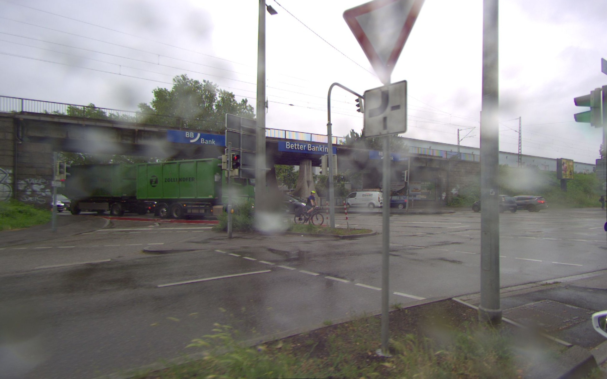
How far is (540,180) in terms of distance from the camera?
45.3 meters

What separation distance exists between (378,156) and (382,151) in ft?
0.24

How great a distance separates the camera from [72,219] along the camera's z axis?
17.1m

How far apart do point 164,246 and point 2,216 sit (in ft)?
40.9

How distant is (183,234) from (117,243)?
8.40 feet

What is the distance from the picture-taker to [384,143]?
2623 millimetres

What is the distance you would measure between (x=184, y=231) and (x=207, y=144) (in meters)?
15.1

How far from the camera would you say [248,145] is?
46.1 feet

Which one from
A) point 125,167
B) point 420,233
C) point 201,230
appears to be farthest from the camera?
point 125,167

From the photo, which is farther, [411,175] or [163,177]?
[411,175]

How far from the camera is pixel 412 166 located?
1779 inches

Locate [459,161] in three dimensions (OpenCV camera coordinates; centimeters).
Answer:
(2168, -411, 4398)

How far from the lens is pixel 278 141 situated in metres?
29.0

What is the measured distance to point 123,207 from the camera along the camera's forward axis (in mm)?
23650

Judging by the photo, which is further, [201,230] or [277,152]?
[277,152]

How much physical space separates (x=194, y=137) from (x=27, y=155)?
34.6ft

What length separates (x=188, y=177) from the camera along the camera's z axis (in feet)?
66.7

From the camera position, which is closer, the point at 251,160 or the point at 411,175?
the point at 251,160

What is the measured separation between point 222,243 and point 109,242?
397cm

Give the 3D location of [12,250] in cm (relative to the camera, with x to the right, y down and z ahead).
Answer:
(-864, 166, 916)

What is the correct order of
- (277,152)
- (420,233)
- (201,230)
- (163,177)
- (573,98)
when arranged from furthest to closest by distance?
1. (277,152)
2. (163,177)
3. (201,230)
4. (420,233)
5. (573,98)

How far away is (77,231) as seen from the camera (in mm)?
13838

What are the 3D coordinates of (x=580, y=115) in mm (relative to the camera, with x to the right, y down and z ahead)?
(4417, -1185, 5000)
